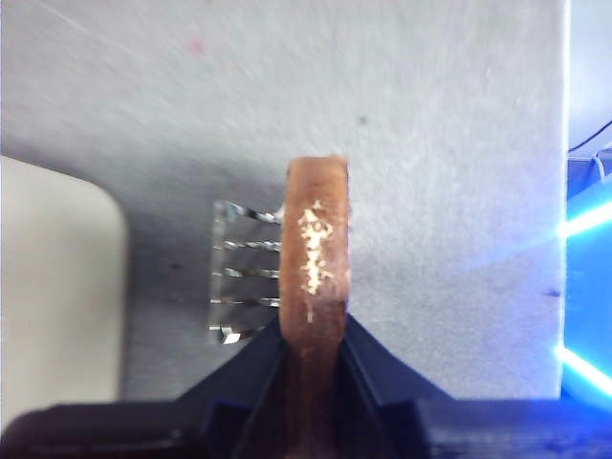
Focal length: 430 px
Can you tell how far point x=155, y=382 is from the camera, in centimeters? 30.2
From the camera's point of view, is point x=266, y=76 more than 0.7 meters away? no
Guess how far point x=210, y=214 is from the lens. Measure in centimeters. 30.5
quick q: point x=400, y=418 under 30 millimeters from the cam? no
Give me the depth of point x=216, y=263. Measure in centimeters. 30.1
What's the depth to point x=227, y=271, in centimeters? 30.0
